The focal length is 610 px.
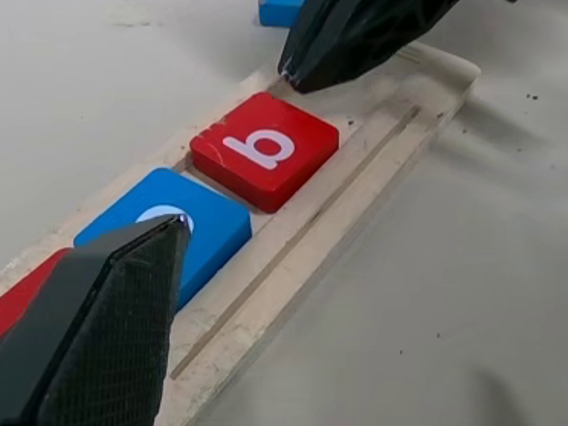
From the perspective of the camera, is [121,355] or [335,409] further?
[335,409]

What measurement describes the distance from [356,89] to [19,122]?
4.09 inches

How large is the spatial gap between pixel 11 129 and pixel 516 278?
15.0 centimetres

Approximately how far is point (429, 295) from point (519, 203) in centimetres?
4.1

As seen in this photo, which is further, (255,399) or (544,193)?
(544,193)

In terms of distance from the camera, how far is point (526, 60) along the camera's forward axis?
0.204 m

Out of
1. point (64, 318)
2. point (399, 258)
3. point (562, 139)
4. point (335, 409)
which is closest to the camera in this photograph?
point (64, 318)

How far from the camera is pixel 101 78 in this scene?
20.3cm

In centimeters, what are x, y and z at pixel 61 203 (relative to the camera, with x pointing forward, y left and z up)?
(16.6, 5.8, 0.2)

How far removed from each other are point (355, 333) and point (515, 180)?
0.068 m

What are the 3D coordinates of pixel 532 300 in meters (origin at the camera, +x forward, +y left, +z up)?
(0.138, -0.059, -0.021)

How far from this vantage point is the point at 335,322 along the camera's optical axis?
13.7cm

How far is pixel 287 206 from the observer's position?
15.5cm

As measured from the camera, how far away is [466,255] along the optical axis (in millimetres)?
148

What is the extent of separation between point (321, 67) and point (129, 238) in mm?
96

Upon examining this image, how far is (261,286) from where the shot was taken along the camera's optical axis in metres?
0.139

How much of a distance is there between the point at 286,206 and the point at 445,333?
0.166ft

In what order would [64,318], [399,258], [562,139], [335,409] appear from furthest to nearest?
1. [562,139]
2. [399,258]
3. [335,409]
4. [64,318]

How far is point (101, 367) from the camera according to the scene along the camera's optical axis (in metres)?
0.072

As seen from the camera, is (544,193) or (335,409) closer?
(335,409)

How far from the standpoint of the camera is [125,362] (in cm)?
7.9

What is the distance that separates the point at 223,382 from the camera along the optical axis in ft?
0.411

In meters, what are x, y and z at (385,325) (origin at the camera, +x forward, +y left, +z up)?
(0.135, -0.023, -0.026)
